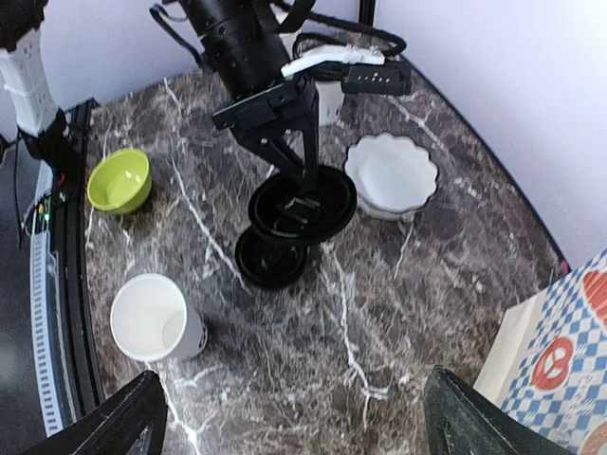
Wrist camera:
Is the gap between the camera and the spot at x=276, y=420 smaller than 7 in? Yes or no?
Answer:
no
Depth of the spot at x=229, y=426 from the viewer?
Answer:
33.2 cm
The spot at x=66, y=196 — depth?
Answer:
49.6 cm
